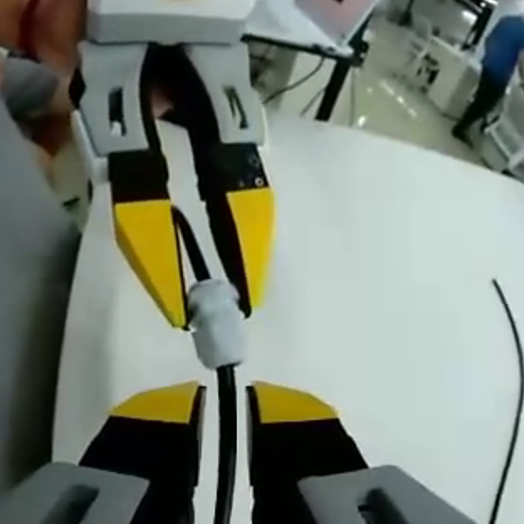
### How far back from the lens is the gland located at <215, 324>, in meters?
The gland located at <215, 324> sits about 0.122 meters away.

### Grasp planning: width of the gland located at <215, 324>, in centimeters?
Somewhere near 2.0 centimeters.

